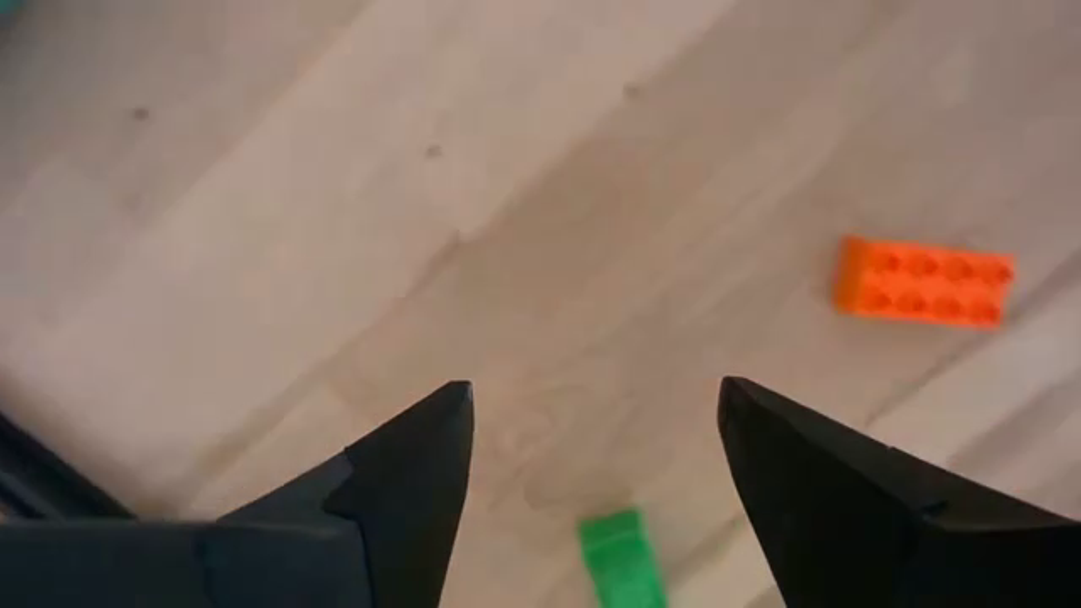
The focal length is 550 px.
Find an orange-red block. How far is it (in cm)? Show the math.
Position in the image: (909, 281)
Endpoints: (920, 320), (928, 246)
Size in pixels = √((928 - 920)² + (320 - 246)²) = 74 px
Physical size ≈ 3.2 cm
Distance = focal length × physical size / size in pixels = 550 × 3.2 / 74 = 23.8 cm
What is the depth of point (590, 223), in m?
0.232
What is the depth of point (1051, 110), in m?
0.234
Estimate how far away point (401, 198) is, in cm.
22.4
